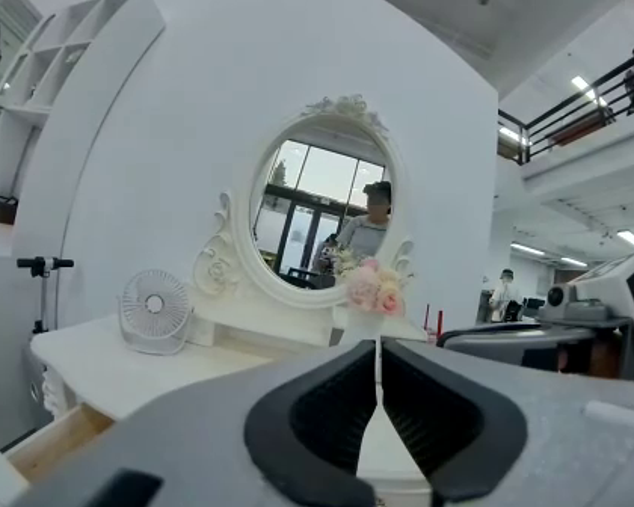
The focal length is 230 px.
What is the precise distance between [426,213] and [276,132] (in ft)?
1.85

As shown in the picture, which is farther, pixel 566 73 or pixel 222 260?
pixel 566 73

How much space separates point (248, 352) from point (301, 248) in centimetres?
34.7

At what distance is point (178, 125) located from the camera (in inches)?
27.81

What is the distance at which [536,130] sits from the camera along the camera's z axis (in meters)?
2.05

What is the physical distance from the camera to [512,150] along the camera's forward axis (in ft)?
7.49

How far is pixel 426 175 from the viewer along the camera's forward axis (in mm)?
694

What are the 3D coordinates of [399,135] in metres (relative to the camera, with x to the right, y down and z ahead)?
(0.271, -0.414, 0.688)

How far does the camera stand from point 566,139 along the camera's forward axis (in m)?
1.60

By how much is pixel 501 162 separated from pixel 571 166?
2.922 feet

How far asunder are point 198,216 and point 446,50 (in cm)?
125.3

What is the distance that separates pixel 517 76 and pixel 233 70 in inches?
174.10

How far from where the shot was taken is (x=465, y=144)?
0.70m

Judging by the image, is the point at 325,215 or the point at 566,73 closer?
the point at 325,215

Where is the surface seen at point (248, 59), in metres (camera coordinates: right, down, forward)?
(-0.297, -0.699, 0.691)

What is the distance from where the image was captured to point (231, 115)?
69.0 centimetres

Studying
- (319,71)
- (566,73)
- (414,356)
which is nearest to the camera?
(414,356)

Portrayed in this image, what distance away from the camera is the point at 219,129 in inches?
27.28

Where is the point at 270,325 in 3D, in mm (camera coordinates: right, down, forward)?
(-128, 193, 625)

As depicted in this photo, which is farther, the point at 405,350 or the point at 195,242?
the point at 195,242

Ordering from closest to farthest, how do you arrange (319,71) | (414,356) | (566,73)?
(414,356)
(319,71)
(566,73)

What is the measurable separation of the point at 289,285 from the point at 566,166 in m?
3.15

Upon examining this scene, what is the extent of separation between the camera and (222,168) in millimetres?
691
